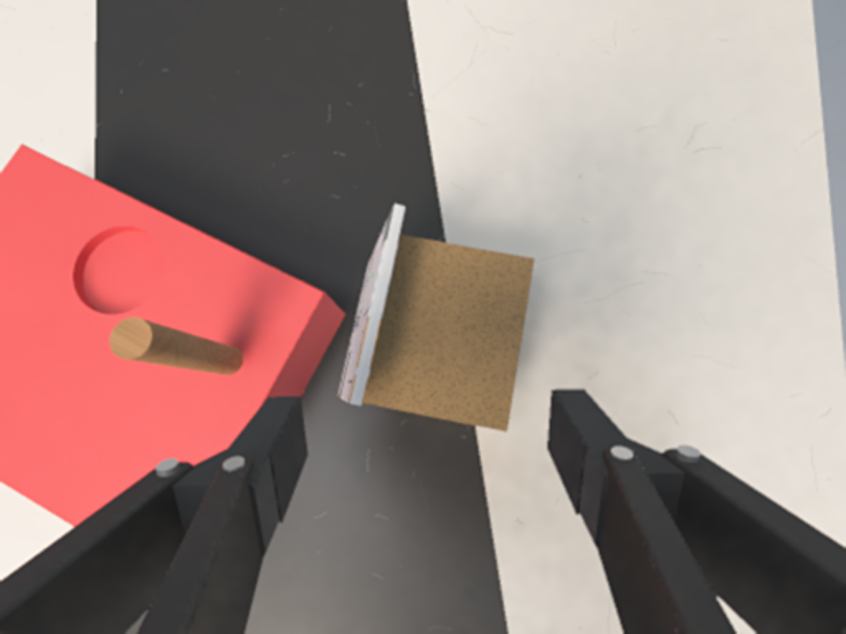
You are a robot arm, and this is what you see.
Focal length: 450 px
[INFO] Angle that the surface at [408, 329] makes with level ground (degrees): 0
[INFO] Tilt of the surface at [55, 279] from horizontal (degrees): 0
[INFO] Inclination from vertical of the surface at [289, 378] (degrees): 0
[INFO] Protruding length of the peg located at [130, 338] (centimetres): 6.5
